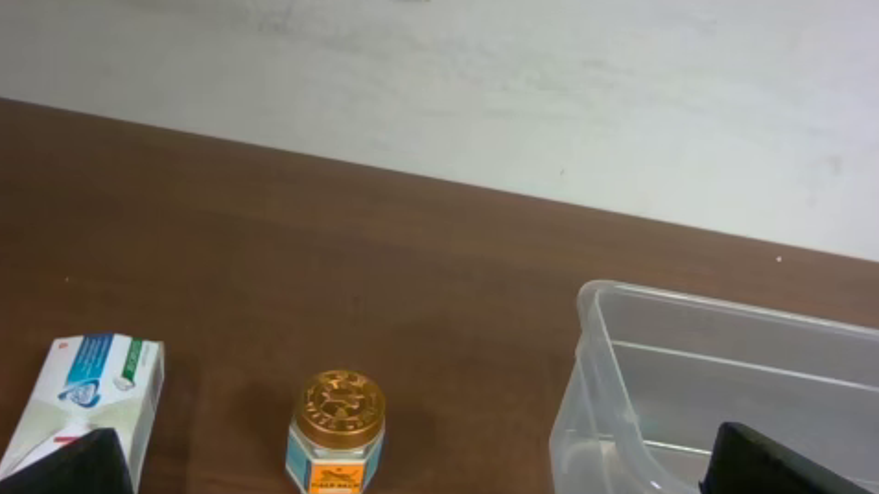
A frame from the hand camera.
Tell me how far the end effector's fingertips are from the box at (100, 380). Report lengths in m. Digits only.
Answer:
0.234
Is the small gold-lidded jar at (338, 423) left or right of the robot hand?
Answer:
left
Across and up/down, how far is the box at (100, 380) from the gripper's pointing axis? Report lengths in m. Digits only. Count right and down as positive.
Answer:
[-0.149, 0.104]
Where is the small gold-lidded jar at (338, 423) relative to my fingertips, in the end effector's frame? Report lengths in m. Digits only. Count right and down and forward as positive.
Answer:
[-0.037, 0.107, 0.125]
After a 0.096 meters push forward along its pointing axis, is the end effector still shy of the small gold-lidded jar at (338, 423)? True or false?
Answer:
True
